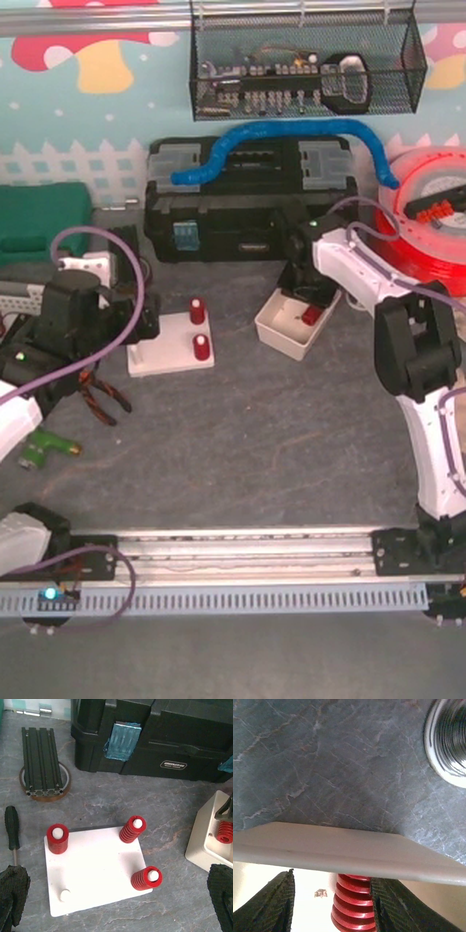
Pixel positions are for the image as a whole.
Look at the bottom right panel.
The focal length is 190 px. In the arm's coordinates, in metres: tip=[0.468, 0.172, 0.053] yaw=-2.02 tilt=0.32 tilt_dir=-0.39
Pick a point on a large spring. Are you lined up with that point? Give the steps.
Large spring: pixel (354, 908)
Where the gripper would land: (328, 857)
Offset right in the picture: about 0.015 m
Offset up in the picture: about -0.020 m
Picture right, in the arm's axes = (cos(yaw), sin(yaw)) = (cos(-2.02), sin(-2.02)) = (-0.434, -0.901)
Picture up, in the arm's axes = (-sin(yaw), cos(yaw)) = (0.901, -0.434)
Move = offset right * picture right + offset up * picture up = 0.015 * (-0.434, -0.901) + (-0.020) * (0.901, -0.434) = (-0.025, -0.005) m
New position = tip + move = (0.468, 0.172) + (-0.025, -0.005) = (0.443, 0.167) m
Length of the move = sqrt((-0.025)^2 + (-0.005)^2) = 0.025 m
Lined up (within 0.02 m)? 0.025 >= 0.02, so no
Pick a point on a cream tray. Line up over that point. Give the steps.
Cream tray: pixel (318, 850)
Where the gripper would land: (328, 857)
Offset right in the picture: about -0.001 m
Offset up in the picture: about 0.026 m
Picture right, in the arm's axes = (cos(yaw), sin(yaw)) = (cos(-2.02), sin(-2.02)) = (-0.434, -0.901)
Picture up, in the arm's axes = (-sin(yaw), cos(yaw)) = (0.901, -0.434)
Move = offset right * picture right + offset up * picture up = -0.001 * (-0.434, -0.901) + 0.026 * (0.901, -0.434) = (0.024, -0.010) m
New position = tip + move = (0.468, 0.172) + (0.024, -0.010) = (0.492, 0.162) m
Length of the move = sqrt(0.024^2 + (-0.010)^2) = 0.026 m
Lined up before moving (within 0.02 m)? 0.026 >= 0.02, so no
